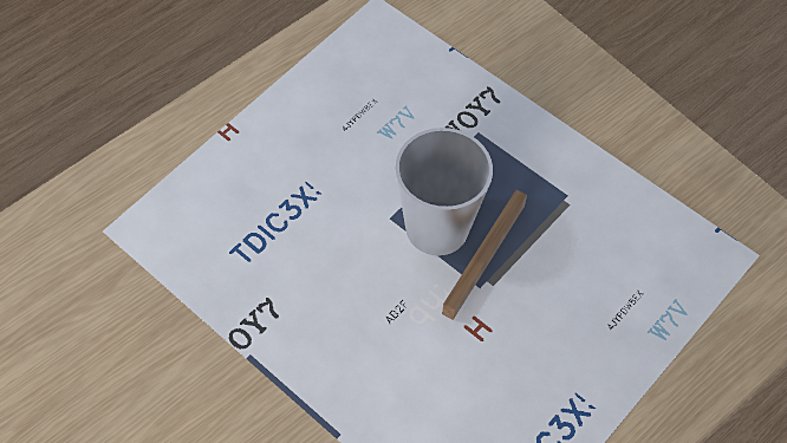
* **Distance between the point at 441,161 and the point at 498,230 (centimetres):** 7.7 cm
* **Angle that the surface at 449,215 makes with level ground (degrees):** 84 deg
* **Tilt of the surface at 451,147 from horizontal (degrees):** 83 deg
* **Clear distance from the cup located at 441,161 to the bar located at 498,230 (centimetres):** 1.4 cm
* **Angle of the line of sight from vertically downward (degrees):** 30 deg
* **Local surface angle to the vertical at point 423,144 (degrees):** 7 deg
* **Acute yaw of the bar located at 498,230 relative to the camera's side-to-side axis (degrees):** 59 deg
